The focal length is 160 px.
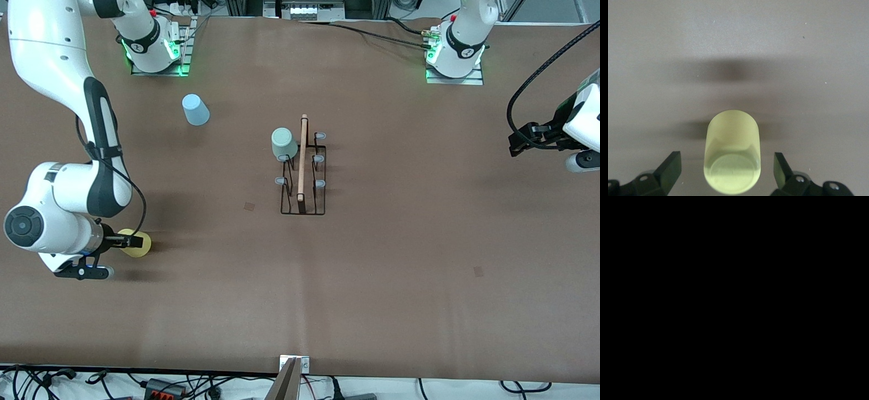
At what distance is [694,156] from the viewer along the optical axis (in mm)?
242

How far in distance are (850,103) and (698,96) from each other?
0.219 metres

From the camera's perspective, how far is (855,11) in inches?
7.81

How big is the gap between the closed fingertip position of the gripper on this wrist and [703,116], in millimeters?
82

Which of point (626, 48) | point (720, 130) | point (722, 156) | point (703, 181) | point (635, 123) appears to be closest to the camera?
point (722, 156)

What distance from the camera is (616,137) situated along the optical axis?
0.231 m

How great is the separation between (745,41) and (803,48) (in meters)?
0.078

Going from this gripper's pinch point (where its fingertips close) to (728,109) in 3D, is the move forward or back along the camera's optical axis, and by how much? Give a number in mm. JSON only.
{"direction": "forward", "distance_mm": 62}

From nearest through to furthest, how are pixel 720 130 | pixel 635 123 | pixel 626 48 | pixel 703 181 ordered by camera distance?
pixel 720 130
pixel 626 48
pixel 635 123
pixel 703 181

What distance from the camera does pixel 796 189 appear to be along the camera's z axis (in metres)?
0.096

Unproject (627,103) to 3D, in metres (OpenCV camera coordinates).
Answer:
(-0.157, 0.007, 0.219)

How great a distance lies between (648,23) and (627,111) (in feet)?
0.409

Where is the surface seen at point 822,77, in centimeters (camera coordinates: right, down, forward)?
(11.5, -2.9, 21.7)

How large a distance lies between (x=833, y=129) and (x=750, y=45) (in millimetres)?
175

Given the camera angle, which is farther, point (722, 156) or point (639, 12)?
point (639, 12)

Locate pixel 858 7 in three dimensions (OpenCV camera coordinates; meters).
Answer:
(0.150, -0.114, 0.198)

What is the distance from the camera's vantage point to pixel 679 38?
0.201 meters

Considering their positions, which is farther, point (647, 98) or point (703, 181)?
point (703, 181)

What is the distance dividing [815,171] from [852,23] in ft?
0.724

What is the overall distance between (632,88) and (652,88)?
0.088ft

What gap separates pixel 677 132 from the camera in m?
0.232

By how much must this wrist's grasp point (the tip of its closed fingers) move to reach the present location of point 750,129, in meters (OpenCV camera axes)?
(0.024, -0.023, 0.027)

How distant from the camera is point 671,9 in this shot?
7.60 inches

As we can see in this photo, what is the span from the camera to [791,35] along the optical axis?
8.01 inches

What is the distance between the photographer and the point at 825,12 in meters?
0.198

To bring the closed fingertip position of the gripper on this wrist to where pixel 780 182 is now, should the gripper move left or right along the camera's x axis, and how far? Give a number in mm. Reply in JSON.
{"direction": "right", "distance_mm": 43}

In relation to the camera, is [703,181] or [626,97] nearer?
[626,97]
